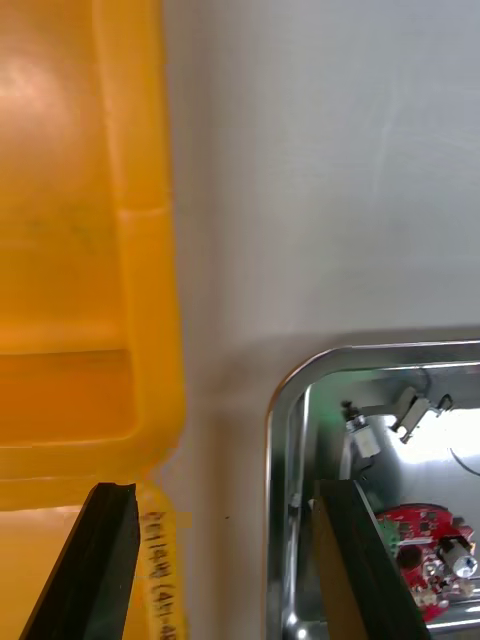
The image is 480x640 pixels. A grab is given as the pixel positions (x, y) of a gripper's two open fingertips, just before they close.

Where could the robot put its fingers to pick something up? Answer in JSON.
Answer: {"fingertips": [[333, 438], [391, 431]]}

